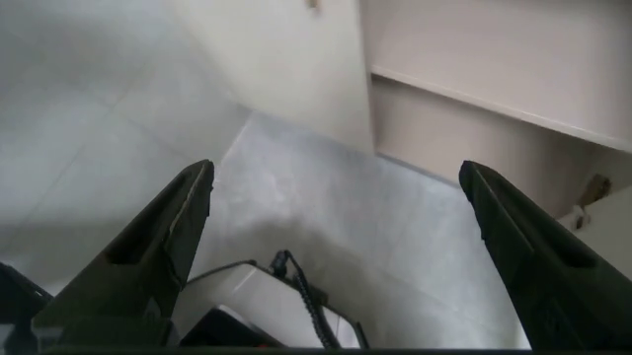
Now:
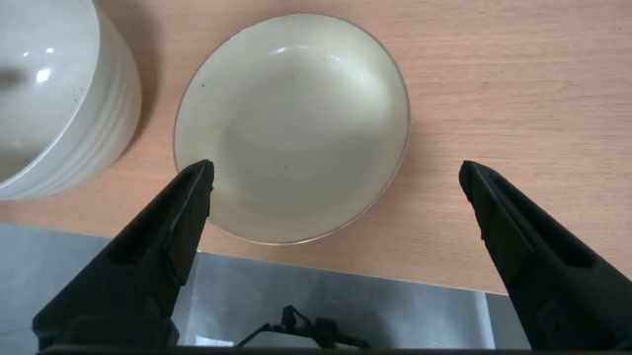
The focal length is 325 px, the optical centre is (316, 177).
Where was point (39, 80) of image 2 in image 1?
out of view
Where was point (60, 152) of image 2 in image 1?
out of view
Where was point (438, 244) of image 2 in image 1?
out of view
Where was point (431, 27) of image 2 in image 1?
out of view
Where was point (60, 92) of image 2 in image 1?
out of view
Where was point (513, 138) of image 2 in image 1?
out of view
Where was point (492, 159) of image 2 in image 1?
out of view
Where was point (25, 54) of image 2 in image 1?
out of view
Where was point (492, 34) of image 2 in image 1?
out of view
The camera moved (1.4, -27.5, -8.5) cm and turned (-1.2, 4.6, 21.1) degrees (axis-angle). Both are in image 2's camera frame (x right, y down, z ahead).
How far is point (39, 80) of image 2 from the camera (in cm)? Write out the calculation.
Match in image 1: out of view, so can't triangulate
Estimated depth ≈ 25.1 cm
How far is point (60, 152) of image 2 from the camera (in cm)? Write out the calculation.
Match in image 1: out of view, so can't triangulate
Estimated depth ≈ 17.4 cm
